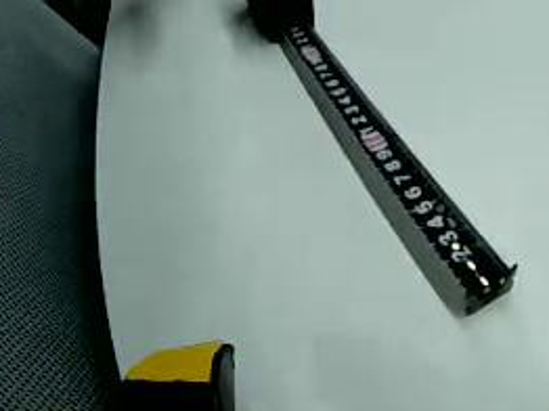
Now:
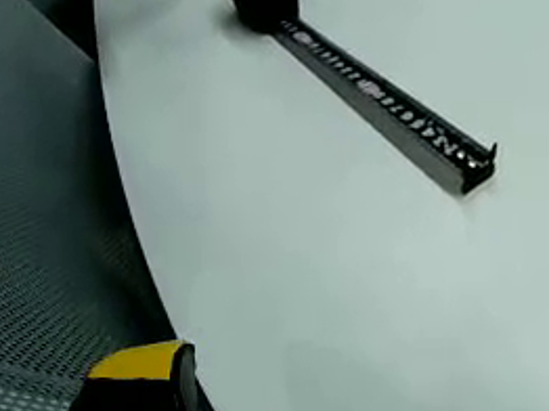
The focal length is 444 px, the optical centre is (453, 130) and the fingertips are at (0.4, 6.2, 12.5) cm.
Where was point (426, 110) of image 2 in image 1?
[438, 188]
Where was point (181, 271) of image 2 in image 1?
[141, 339]
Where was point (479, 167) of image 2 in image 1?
[492, 284]
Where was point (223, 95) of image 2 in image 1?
[217, 115]
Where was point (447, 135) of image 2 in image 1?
[459, 230]
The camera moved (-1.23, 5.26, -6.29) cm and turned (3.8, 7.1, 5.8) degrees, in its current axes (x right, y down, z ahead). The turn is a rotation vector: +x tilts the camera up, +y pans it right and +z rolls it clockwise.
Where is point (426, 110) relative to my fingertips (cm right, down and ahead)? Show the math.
Match in image 1: (438, 188)
Lens distortion: small
Without the rotation = (438, 188) rotated by (-3.8, -7.1, -5.8) degrees = (390, 223)
Disparity in y = 223 - 110 = 113 px
Pixels from centre = 223 - 130 = 93 px
Depth = (focal length * move down - pixels from centre * move ahead) / disparity = (444 * 5.26 - 93 * (-6.29)) / 113 = (2335.44 - (-584.97)) / 113 = 2920.41 / 113 = 25.8 cm
Right of the camera = (x - centre x) * depth / focal length = (426 - 453) * 25.8 / 444 = -1.6 cm
Down from the camera = (y - centre y) * depth / focal length = (110 - 130) * 25.8 / 444 = -1.2 cm
From the fingertips = (right, down, depth) - fingertips = (-1.6, -1.2, 25.8) - (0.4, 6.2, 12.5) = (-2.0, -7.4, 13.3) cm
Is that point where the fingertips would close? no
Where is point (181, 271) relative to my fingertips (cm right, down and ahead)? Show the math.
Match in image 1: (141, 339)
Lens distortion: too large to triangulate
Depth by eye ~ 18.6 cm
Right of the camera ~ -13.8 cm
Down from the camera ~ 7.1 cm
From the fingertips = (right, down, depth) - fingertips = (-13.8, 7.1, 18.6) - (0.4, 6.2, 12.5) = (-14.2, 0.9, 6.1) cm
Is that point where the fingertips would close? no
